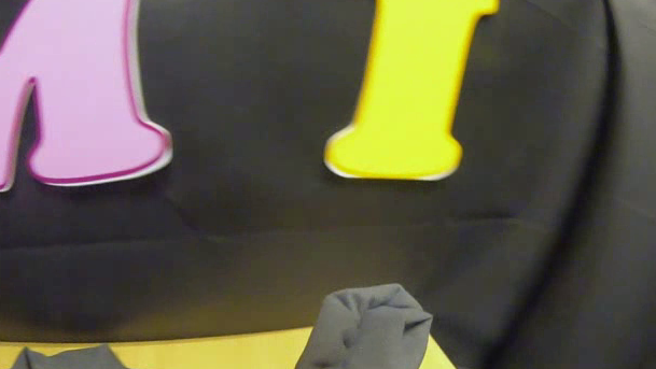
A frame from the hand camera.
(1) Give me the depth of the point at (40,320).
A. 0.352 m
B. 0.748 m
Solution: A.
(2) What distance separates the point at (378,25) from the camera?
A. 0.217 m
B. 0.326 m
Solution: B.
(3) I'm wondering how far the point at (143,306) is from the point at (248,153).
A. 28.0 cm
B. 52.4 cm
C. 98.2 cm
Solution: A.
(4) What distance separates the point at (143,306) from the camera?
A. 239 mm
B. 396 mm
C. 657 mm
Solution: B.
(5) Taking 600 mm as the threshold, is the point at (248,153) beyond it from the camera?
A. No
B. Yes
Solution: A.
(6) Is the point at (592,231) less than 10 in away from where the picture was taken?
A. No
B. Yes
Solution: A.
